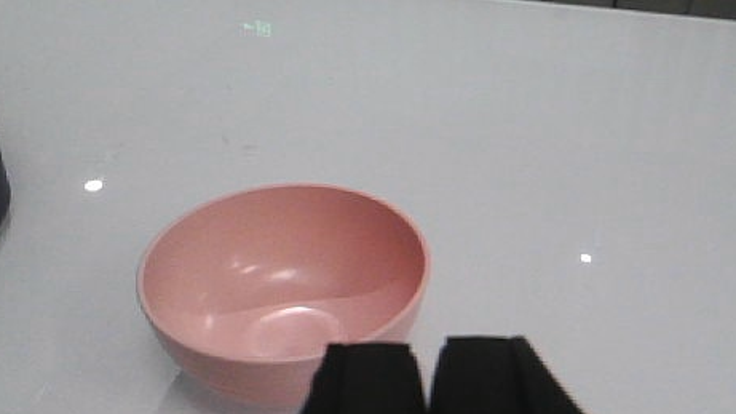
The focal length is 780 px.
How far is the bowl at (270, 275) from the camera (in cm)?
38.4
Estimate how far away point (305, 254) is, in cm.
41.2
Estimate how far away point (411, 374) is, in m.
0.108
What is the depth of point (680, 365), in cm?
39.9
